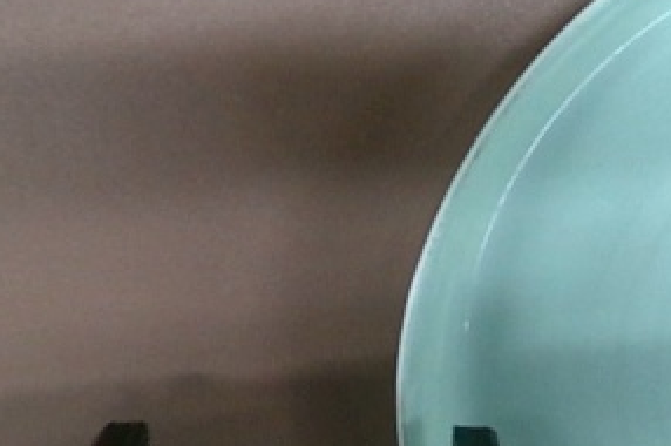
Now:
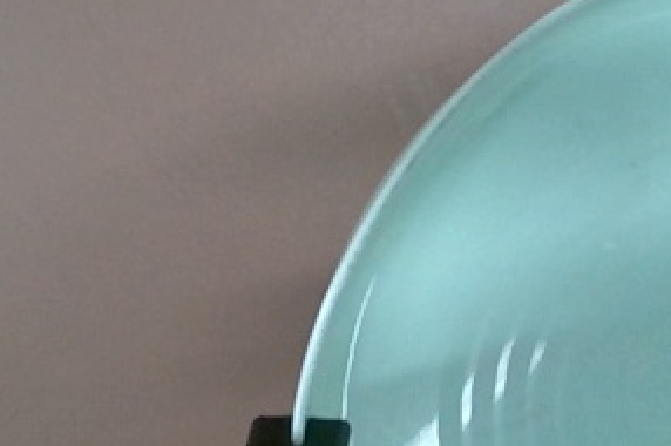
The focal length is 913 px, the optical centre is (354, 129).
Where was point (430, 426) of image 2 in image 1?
moved
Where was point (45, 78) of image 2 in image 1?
out of view
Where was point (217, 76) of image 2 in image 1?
out of view
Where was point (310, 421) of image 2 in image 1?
on the gripper
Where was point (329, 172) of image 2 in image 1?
out of view
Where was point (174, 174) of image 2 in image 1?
out of view
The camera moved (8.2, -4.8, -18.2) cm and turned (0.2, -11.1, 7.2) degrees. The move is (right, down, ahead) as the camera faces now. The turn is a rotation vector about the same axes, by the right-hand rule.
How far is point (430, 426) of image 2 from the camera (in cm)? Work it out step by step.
Same point in image 1: it moved, so can't triangulate
Depth ≈ 17.0 cm
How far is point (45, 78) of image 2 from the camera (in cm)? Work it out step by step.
Same point in image 1: out of view, so can't triangulate
Depth ≈ 35.3 cm
